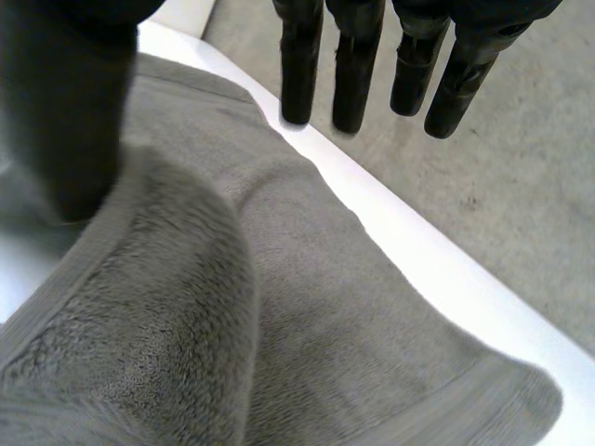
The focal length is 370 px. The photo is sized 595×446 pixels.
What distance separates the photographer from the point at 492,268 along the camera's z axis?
0.614 metres

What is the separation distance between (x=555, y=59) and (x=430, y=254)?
1.122ft

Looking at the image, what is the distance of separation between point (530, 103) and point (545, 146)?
0.230 feet

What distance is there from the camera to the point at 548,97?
1.795 ft

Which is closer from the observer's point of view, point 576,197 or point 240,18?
point 576,197

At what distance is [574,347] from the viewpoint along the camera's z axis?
541 mm

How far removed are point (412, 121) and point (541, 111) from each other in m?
0.199

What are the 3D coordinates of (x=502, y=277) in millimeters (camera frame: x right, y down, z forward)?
(347, 96, 606)

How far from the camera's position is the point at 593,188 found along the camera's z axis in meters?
0.526

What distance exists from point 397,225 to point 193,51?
1.921ft

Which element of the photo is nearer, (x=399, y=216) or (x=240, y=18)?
(x=399, y=216)

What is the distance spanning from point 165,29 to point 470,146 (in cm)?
71.1

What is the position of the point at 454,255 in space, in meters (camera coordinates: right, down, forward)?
(0.258, 0.058, 0.590)

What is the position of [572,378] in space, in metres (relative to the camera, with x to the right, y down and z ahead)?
(0.344, 0.197, 0.449)

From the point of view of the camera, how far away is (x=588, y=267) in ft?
1.768

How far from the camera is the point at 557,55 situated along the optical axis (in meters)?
0.536

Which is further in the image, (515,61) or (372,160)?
(372,160)

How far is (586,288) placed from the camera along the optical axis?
1.779 feet

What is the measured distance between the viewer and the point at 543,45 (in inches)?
21.43

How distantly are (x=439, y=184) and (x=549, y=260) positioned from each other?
0.208 m

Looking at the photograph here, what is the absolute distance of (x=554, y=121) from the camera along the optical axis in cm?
54.5
